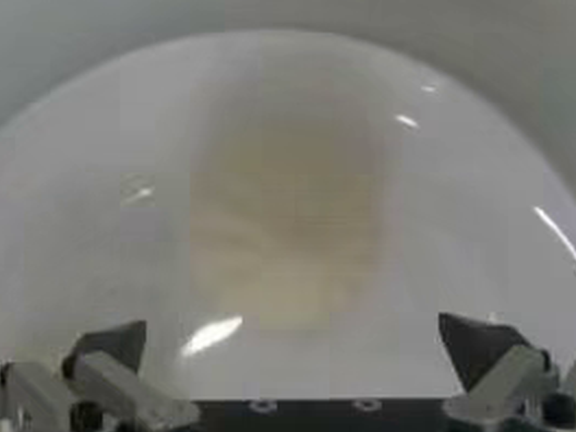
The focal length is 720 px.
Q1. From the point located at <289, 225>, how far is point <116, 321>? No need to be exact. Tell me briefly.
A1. Looks like 3 in.

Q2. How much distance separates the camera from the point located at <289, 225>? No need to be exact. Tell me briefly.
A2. 12 in from the camera.

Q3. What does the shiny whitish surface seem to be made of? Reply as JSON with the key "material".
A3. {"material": "smooth glossy material, possibly plastic or ceramic"}

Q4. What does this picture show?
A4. A blurry, pale beige rounded shape sits in the middle of a shiny whitish round surface, with gripper jaws at the bottom of the view.

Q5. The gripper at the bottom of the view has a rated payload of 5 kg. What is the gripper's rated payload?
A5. 5 kg

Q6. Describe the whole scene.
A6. A glossy whitish surface with a curved rim fills most of the view, with a blurry beige patch near its middle and several bright reflections on it. Beyond the rim is a plain grey area. Two dark-tipped gripper jaws reach in from the bottom corners, with a dark bar between them.

